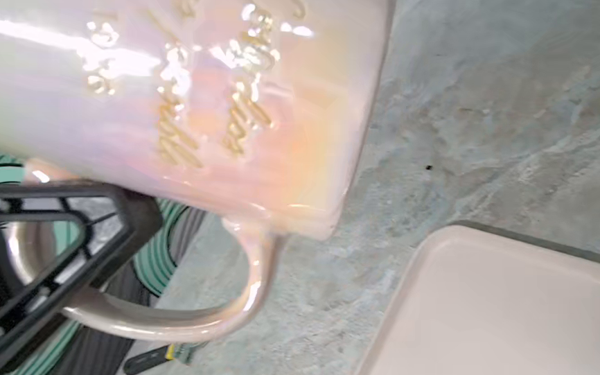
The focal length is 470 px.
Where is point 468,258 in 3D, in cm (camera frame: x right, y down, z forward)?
(13.5, 5.2, 35.2)

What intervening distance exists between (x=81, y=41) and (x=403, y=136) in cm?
39.5

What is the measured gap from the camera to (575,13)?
419mm

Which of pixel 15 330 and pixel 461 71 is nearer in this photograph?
pixel 15 330

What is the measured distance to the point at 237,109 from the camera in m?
0.123

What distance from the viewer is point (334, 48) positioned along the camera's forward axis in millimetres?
120

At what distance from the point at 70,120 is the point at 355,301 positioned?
0.318 metres

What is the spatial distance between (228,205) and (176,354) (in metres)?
0.463

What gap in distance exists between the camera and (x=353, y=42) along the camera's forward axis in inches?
4.71

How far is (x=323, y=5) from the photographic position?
0.121m

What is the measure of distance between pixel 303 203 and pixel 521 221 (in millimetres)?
273

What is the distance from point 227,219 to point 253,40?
0.168 ft

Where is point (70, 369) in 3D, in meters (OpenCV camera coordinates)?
(-0.298, 0.227, 0.649)

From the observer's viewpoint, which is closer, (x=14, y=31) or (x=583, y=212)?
(x=14, y=31)

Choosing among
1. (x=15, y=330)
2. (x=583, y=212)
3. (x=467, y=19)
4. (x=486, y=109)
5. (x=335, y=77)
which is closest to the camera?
(x=335, y=77)

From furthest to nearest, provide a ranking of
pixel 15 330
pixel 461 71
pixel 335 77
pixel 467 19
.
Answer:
1. pixel 467 19
2. pixel 461 71
3. pixel 15 330
4. pixel 335 77

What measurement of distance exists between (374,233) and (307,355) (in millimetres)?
120

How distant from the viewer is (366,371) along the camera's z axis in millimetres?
355

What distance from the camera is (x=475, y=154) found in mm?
406

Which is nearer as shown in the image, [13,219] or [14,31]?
[14,31]

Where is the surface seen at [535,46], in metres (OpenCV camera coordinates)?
(0.227, -0.125, 0.431)

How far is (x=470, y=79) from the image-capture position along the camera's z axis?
18.27 inches

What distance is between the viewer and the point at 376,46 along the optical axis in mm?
120
